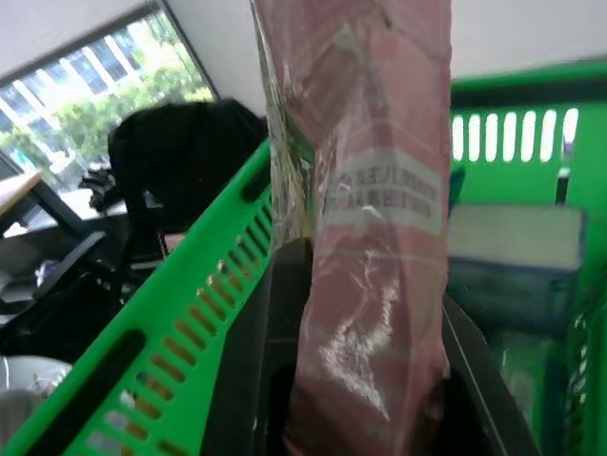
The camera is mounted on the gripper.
Operator: From where the camera is, is the point at (113, 379) the more distant one compared to the point at (290, 333)?
Robot: Yes
Operator: What's the distance from my viewpoint to the point at (224, 297)? Give it in cm.
Robot: 30.8 cm
Operator: Which one is farther, camera-wise: the point at (294, 336) or the point at (251, 239)?
Robot: The point at (251, 239)
Operator: What's the length of the vector from the point at (113, 379) to the point at (290, 333)? Give it in cm.
Robot: 22.2 cm
Operator: How far back from the lens is the point at (288, 317)? Give it in cm.
Robot: 6.5 cm
Operator: Range to the point at (489, 363)? Give it in cm.
Robot: 6.4 cm
